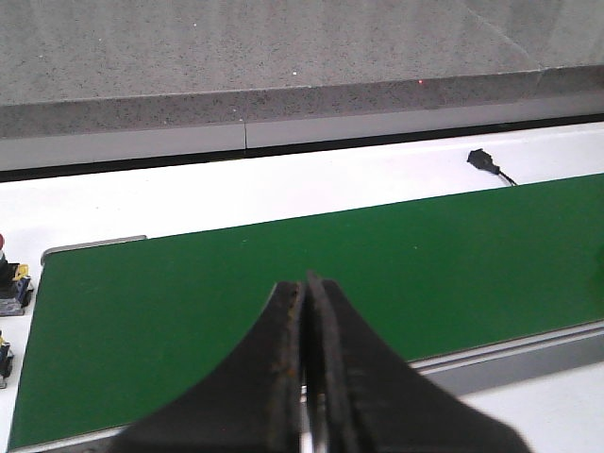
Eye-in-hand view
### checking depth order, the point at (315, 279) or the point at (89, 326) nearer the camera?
The point at (315, 279)

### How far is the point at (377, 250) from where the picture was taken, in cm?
38 centimeters

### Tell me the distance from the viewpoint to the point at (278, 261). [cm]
37 centimeters

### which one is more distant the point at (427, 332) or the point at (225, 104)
The point at (225, 104)

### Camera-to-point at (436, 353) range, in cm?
31 centimeters

